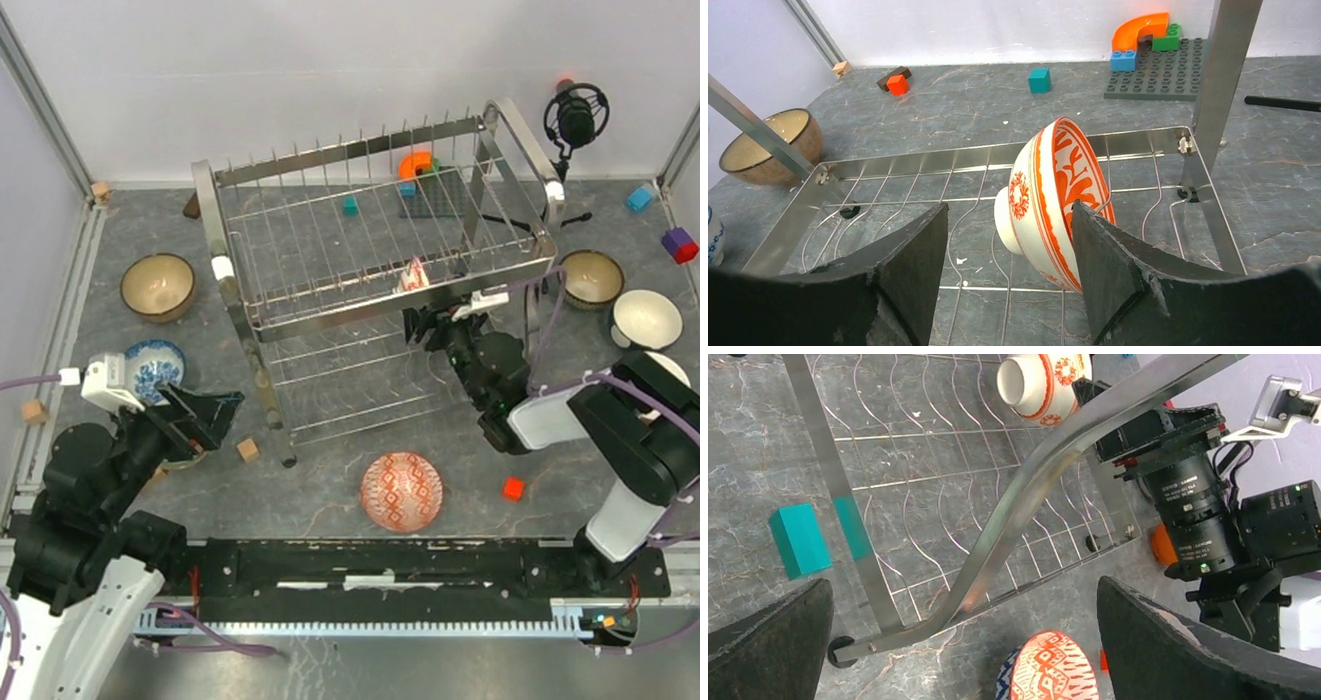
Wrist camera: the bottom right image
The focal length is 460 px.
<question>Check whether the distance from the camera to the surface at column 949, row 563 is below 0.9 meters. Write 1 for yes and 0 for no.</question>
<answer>1</answer>
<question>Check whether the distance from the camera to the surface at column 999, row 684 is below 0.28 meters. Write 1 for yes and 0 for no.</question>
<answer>0</answer>
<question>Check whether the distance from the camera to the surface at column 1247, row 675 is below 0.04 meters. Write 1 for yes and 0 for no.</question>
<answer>0</answer>
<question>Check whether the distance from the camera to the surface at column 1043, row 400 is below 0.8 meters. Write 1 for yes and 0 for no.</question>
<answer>1</answer>
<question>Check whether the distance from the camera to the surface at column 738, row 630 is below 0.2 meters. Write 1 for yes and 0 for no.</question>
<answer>1</answer>
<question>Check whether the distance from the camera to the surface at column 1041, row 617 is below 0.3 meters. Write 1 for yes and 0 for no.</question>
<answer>0</answer>
